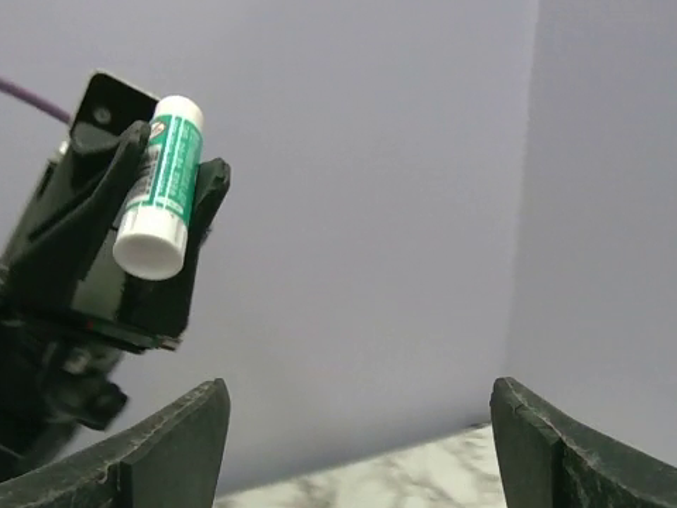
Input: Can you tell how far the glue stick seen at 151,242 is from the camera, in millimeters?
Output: 160
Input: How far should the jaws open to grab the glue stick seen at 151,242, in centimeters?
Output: 1.7
